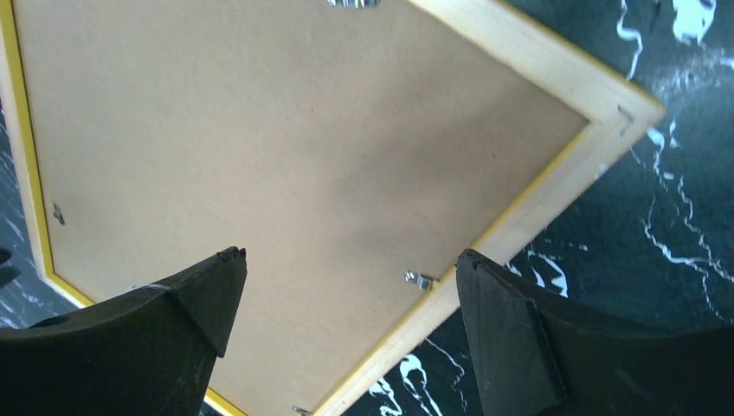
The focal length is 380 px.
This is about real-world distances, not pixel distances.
Operator: I'm wondering how far the spot at pixel (688, 350) is from the spot at pixel (611, 175). Reply in plain English.
Robot: 13.4 centimetres or so.
Operator: I'm wondering how far the spot at pixel (236, 22) is from the spot at pixel (48, 94). Reply in plain English.
Robot: 18.8 centimetres or so.
Operator: I'm wondering how far the spot at pixel (318, 259) is from the spot at pixel (339, 392). Reply in plain English.
Robot: 13.3 centimetres or so.
Operator: Compare the depth of the spot at pixel (688, 350) and the spot at pixel (318, 259); which is closer to the camera? Reply in plain English.
Robot: The spot at pixel (688, 350), by the look of it.
Operator: How far is the spot at pixel (611, 175) from where the picture was taken? Reply in plain English.
Robot: I'd estimate 15.7 centimetres.
Operator: From this vantage point, how far off is the spot at pixel (339, 392)? Reply in plain English.
Robot: Around 30.8 centimetres.
Operator: depth from camera for the spot at pixel (218, 146)
Reply in plain English.
Robot: The spot at pixel (218, 146) sits about 23.0 centimetres away.
